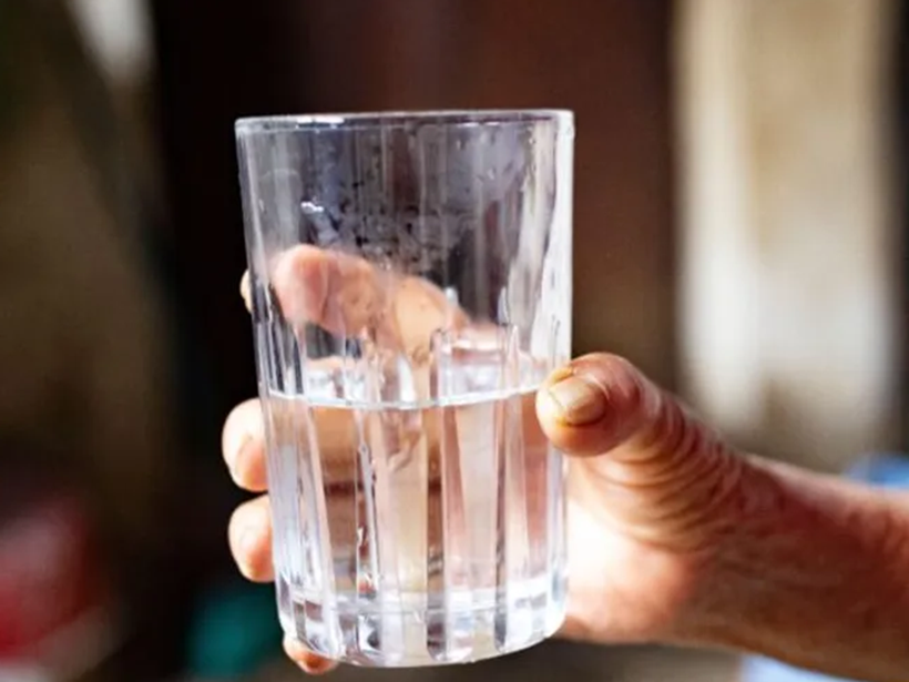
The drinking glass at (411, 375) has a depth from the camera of 0.499 m.
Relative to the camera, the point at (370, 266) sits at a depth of 0.487 m.
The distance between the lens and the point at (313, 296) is 0.488 m.
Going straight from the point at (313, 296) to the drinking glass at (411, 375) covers 0.029 m.
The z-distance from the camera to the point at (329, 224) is 0.481 m.
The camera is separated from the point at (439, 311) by 0.497 m.
